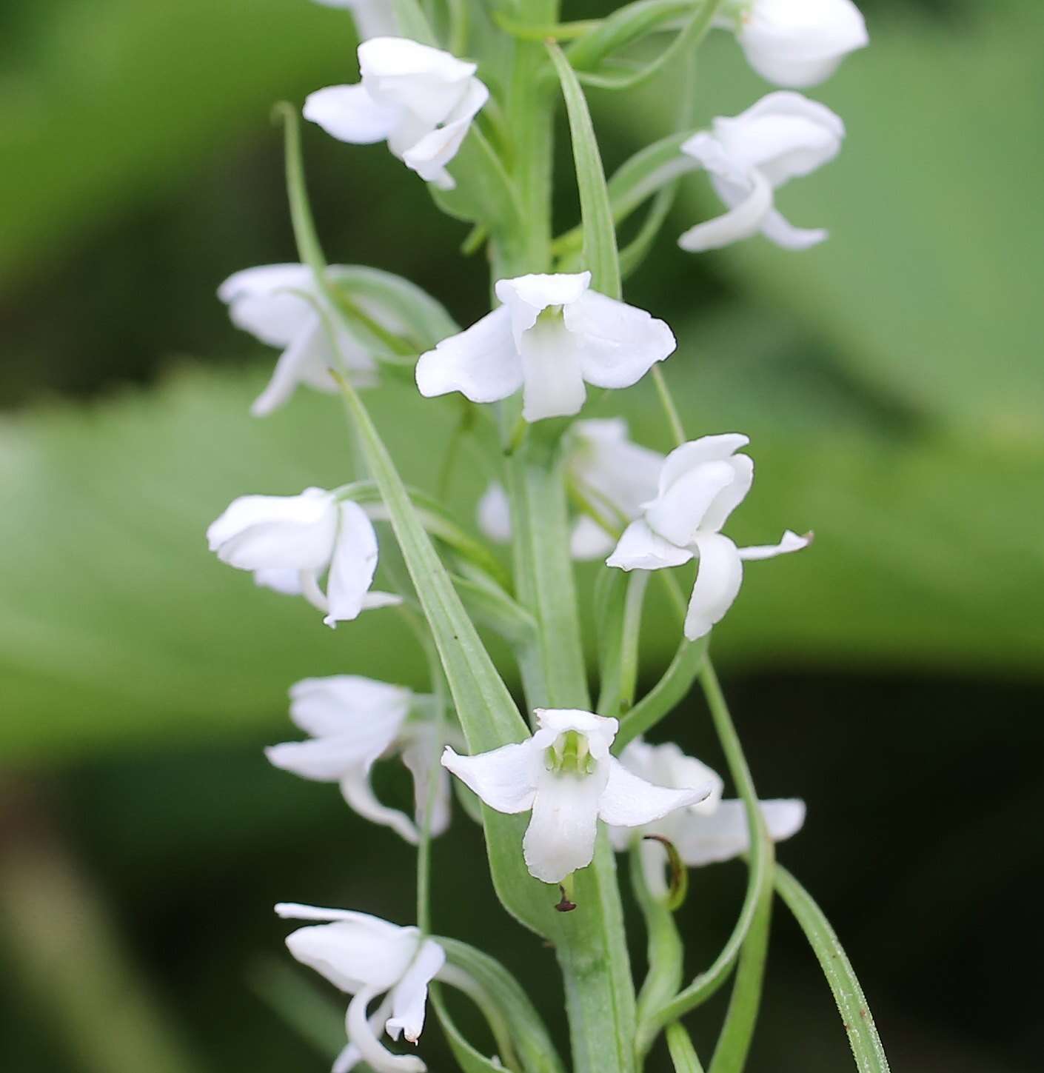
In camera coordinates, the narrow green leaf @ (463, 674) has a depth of 137 mm.
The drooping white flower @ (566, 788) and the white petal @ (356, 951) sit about 20 mm from each other.
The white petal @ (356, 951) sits 144 mm from the camera.
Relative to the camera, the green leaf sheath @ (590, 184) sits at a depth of 142 mm.
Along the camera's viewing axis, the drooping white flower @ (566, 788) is 134 mm out.
